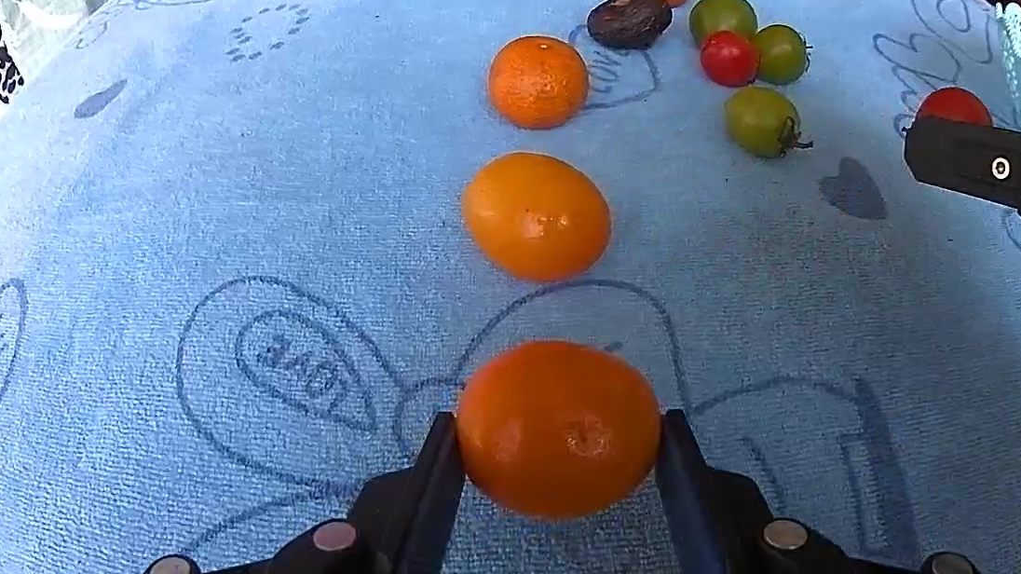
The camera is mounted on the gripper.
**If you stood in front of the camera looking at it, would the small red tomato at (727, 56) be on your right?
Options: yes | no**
no

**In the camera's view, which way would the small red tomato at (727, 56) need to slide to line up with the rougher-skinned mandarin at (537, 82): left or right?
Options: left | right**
left

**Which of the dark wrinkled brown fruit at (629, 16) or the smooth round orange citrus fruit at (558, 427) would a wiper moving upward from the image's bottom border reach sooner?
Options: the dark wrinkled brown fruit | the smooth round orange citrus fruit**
the smooth round orange citrus fruit

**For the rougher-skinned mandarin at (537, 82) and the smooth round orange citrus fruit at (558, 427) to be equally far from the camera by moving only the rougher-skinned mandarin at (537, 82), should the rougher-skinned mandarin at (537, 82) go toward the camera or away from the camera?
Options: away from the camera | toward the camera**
toward the camera

